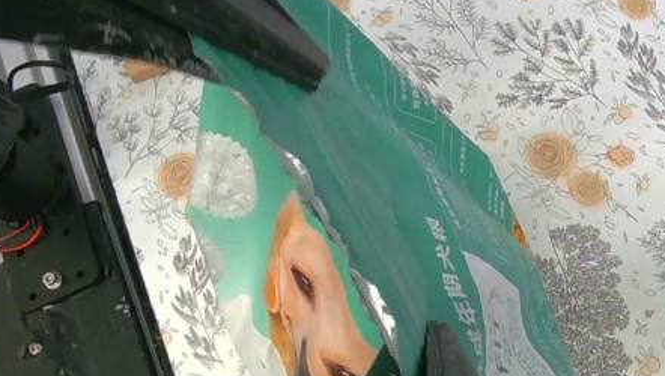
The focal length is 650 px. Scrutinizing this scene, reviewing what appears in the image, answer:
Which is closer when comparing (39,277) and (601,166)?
(601,166)

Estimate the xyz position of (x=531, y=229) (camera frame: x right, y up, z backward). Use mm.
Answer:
(154, -31, -486)

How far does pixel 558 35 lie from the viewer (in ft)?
1.793

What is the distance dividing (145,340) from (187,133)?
0.177 metres

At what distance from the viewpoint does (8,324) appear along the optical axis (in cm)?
54.2

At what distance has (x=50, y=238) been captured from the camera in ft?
1.832

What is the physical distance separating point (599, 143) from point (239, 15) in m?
0.422

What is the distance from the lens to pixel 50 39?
138mm

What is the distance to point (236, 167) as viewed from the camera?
25.2 cm

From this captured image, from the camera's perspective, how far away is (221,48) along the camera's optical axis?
154mm

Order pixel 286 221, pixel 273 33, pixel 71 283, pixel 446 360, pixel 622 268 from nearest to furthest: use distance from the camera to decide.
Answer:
pixel 446 360, pixel 273 33, pixel 286 221, pixel 622 268, pixel 71 283

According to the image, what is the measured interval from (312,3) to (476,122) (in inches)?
14.21

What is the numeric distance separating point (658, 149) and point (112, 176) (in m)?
0.449

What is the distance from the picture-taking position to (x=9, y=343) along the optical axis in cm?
53.5

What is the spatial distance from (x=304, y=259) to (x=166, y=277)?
360mm

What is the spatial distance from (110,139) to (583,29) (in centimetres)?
41.3

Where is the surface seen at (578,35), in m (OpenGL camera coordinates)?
(0.209, 0.130, -0.543)

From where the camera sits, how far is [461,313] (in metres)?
0.151

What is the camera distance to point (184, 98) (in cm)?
59.5

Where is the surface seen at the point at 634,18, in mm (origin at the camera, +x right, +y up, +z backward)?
(257, 145, -538)

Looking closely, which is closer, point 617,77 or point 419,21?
point 617,77

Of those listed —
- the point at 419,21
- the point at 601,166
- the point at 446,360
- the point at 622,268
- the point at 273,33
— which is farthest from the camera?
the point at 419,21

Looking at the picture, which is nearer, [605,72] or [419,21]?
[605,72]
